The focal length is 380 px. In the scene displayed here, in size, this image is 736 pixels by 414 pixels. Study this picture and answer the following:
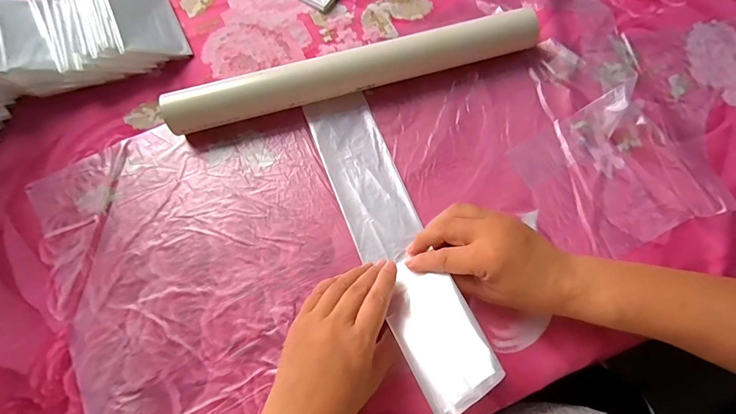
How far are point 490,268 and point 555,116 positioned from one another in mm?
192

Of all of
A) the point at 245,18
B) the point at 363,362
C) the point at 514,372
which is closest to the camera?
the point at 363,362

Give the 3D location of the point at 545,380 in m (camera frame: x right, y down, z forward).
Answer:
(0.146, 0.142, 0.315)

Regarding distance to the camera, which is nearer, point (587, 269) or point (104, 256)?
point (587, 269)

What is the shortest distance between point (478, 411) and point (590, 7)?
41.5 cm

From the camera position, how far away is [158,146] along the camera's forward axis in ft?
1.240

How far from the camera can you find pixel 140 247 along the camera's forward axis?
1.153 feet

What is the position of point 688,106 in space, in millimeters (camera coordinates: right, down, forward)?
(317, -99, 368)

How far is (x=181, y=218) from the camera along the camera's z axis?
14.12 inches

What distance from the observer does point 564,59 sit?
1.231ft

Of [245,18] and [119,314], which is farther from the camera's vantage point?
[245,18]

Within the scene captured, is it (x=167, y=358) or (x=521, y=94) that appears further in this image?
(x=521, y=94)

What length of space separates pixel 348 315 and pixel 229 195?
167 millimetres

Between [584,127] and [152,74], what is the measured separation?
43.8 cm

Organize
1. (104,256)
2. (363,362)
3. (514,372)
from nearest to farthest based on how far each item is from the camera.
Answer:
1. (363,362)
2. (514,372)
3. (104,256)

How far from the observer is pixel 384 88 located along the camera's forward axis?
1.261ft

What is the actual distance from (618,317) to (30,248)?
19.39 inches

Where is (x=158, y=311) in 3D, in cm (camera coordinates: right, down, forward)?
(-17.8, 8.9, 33.6)

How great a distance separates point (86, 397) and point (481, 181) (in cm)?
37.8

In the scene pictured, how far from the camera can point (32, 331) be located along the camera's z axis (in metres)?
0.332

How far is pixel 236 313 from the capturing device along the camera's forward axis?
334 mm

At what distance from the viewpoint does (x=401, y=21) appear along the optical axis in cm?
40.9

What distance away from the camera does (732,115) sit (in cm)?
36.3
